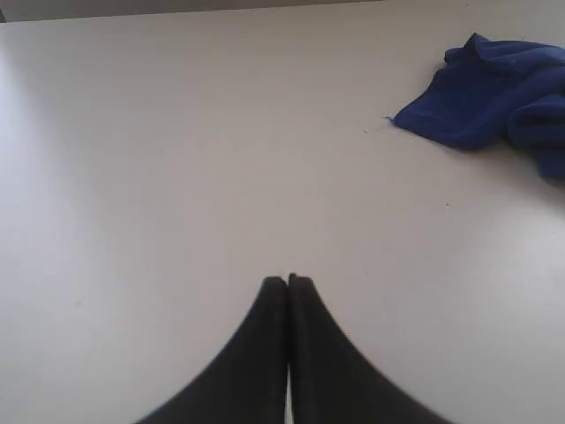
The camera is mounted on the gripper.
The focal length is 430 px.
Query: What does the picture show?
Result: A dark gripper points over a plain, pale surface with a crumpled dark blue cloth near the upper right edge.
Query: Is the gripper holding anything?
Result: No, the gripper doesn't appear to be holding or touching anything.
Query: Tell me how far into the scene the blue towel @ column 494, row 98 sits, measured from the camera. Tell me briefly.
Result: The depth is 40.2 centimetres.
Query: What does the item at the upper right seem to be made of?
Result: Fabric
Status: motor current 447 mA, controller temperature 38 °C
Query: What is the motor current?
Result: The motor current is 447 mA.
